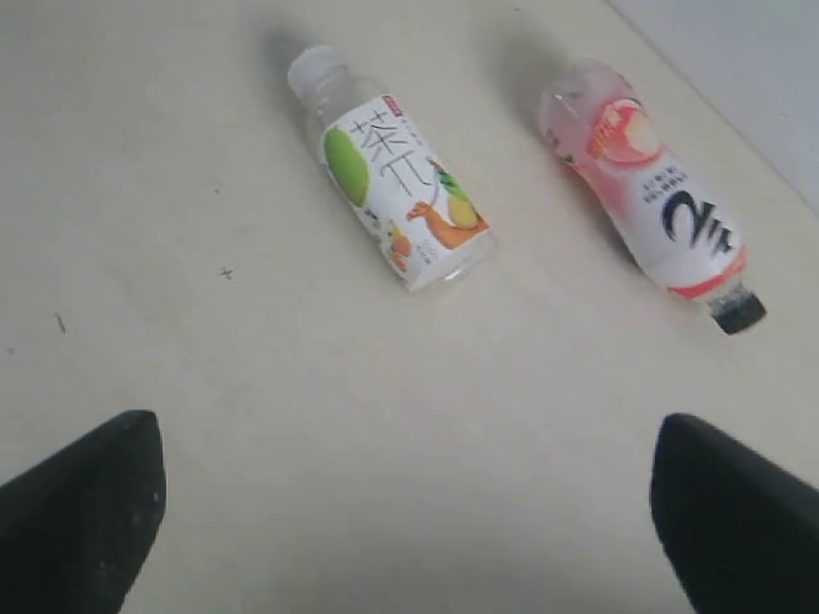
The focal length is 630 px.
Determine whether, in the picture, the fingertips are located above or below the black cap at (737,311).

below

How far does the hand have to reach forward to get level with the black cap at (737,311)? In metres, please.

0.291 m

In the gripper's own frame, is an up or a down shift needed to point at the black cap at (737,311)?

down

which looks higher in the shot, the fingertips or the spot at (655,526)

the fingertips

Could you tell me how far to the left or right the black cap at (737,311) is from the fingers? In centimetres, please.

22.5 cm to the right

